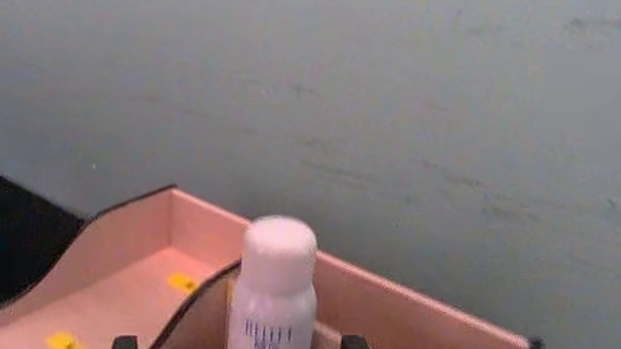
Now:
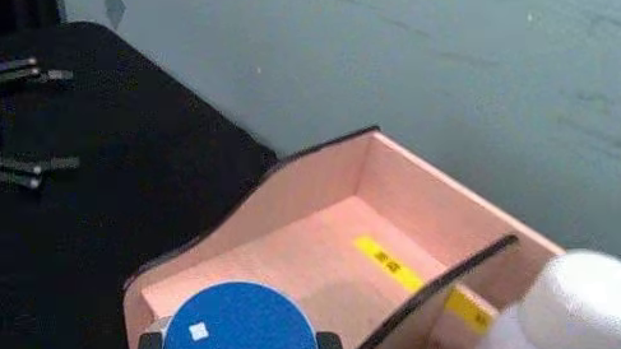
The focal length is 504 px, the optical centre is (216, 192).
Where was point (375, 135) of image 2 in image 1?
[173, 192]
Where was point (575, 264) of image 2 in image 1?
[261, 225]
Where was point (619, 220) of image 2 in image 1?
[354, 227]
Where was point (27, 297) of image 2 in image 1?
out of view
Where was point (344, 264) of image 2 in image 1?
[160, 295]
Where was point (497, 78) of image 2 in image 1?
[257, 140]
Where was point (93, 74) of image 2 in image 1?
out of view
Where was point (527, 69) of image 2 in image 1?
[272, 130]
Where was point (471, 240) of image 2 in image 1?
hidden
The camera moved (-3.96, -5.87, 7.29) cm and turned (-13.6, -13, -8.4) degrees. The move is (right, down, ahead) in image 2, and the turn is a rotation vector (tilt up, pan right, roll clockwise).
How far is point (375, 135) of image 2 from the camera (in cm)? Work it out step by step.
In image 1: (173, 192)
Lens distortion: small
With the camera's turn undone = (173, 192) rotated by (13.6, 13, 8.4) degrees = (298, 72)
Parallax in x = 298 - 375 = -77 px
Pixels from centre = 298 - 216 = 82 px
Depth = (focal length * move right - pixels from centre * move ahead) / parallax = (504 * (-3.96) - 82 * 7.29) / (-77) = (-1995.84 - 597.78) / (-77) = -2593.62 / (-77) = 33.7 cm
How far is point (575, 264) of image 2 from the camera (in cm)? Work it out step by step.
In image 1: (261, 225)
Lens distortion: small
With the camera's turn undone = (261, 225) rotated by (13.6, 13, 8.4) degrees = (385, 119)
Parallax in x = 385 - 575 = -190 px
Pixels from centre = 385 - 216 = 169 px
Depth = (focal length * move right - pixels from centre * move ahead) / parallax = (504 * (-3.96) - 169 * 7.29) / (-190) = (-1995.84 - 1232.01) / (-190) = -3227.85 / (-190) = 17.0 cm
